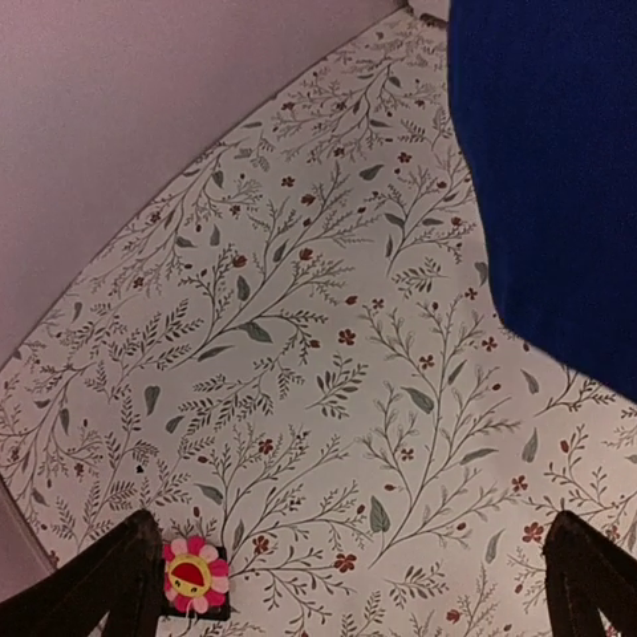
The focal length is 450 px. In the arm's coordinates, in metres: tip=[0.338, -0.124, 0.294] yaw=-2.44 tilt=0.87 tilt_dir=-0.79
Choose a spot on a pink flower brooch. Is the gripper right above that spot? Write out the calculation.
Pink flower brooch: at (194, 564)
Where the gripper would land: (385, 517)
Gap right in the image: about -0.161 m
Gap up in the image: about -0.050 m
Image right, in the arm's axes = (cos(yaw), sin(yaw)) = (cos(-2.44), sin(-2.44)) = (-0.764, -0.645)
Image up, in the arm's axes = (-sin(yaw), cos(yaw)) = (0.645, -0.764)
Move = gap right * image right + gap up * image up = -0.161 * (-0.764, -0.645) + (-0.050) * (0.645, -0.764) = (0.091, 0.142) m
Goal = tip + move = (0.338, -0.124) + (0.091, 0.142) = (0.429, 0.018) m
Length of the move = sqrt(0.091^2 + 0.142^2) = 0.169 m
Lined up (within 0.02 m)? 0.169 >= 0.02, so no
